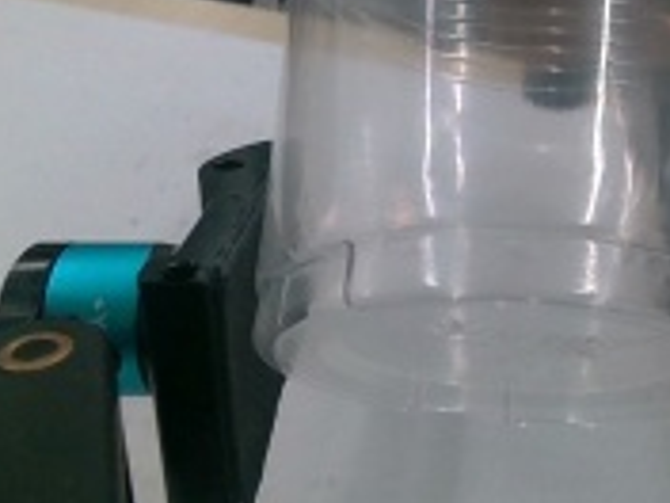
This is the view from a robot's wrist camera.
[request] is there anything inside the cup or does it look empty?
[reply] it looks empty
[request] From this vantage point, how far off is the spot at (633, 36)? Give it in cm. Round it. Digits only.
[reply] 8
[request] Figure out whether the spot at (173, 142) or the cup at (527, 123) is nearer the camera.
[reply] cup at (527, 123)
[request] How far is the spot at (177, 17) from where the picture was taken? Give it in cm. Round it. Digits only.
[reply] 60
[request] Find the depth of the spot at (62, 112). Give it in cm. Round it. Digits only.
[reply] 42
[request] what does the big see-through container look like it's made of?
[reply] clear plastic
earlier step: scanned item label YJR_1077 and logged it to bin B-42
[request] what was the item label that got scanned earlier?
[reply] the scanned item label was YJR_1077.
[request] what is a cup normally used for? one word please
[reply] drinking
